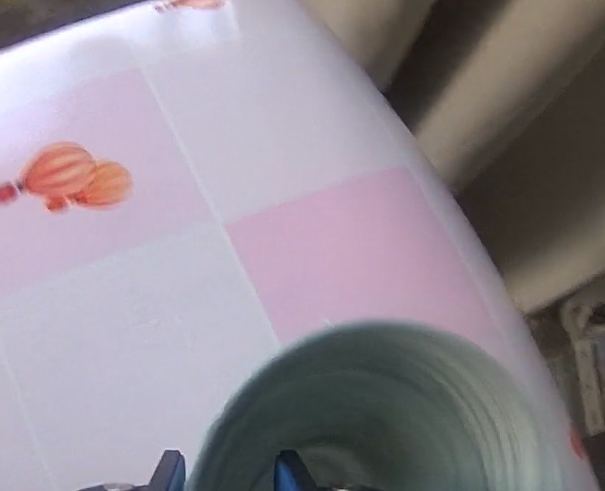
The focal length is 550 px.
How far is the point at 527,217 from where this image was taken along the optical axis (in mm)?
805

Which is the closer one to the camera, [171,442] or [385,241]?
[171,442]

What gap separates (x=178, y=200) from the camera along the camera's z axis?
0.215 m

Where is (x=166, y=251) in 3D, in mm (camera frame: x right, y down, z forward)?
(-52, 2, 205)

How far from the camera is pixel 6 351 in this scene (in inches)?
6.76

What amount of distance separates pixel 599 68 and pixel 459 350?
0.626 m

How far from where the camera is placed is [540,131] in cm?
72.7

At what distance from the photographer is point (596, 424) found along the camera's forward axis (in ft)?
2.571

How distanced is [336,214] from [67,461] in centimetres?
14.5

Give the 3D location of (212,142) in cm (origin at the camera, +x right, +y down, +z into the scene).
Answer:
(-3.7, -4.5, 23.1)

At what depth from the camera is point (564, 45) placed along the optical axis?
0.401 meters

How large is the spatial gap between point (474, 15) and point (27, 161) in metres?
0.404

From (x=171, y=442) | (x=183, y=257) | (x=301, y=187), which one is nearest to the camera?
(x=171, y=442)

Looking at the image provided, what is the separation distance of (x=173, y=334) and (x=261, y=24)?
170 mm

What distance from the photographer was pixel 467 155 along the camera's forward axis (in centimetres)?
54.9

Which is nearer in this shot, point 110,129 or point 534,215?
point 110,129

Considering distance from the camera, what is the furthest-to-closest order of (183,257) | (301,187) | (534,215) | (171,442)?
(534,215) > (301,187) > (183,257) > (171,442)

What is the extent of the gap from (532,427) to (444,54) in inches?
17.41

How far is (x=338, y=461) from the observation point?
172 mm

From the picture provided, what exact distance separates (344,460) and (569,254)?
2.283ft

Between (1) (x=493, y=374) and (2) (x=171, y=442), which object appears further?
(2) (x=171, y=442)

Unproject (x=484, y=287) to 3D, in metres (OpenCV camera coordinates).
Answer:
(0.083, 0.017, 0.239)

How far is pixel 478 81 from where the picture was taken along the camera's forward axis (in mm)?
490
